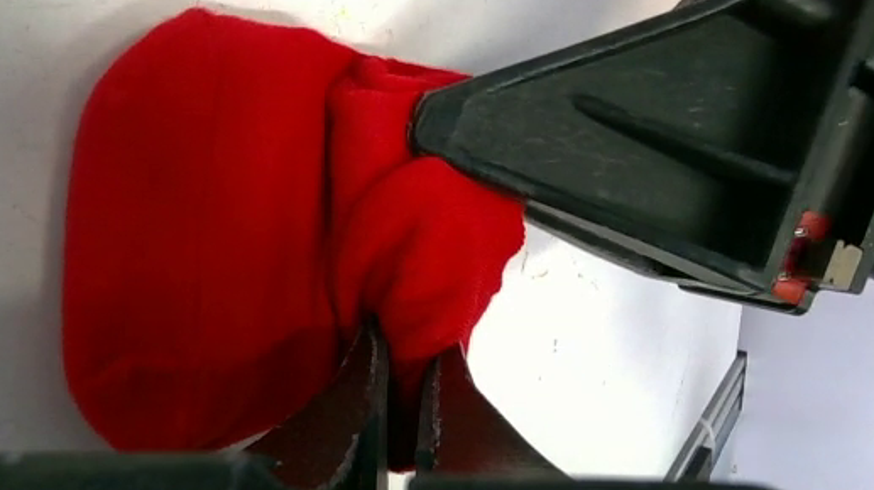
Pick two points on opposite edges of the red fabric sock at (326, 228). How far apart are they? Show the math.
Actual size ~ 8.6 cm
Edges: (66, 228), (521, 228)
Apparent size = 521 - 66 = 455 px
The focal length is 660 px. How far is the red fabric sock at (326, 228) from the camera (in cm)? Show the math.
Depth = focal length * actual size / apparent size = 660 * 8.6 / 455 = 12.5 cm
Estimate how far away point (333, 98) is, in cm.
12.8
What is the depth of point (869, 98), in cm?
13.7
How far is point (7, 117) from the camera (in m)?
0.093
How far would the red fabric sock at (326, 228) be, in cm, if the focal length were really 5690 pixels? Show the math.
Depth = focal length * actual size / apparent size = 5690 * 8.6 / 455 = 107.5 cm
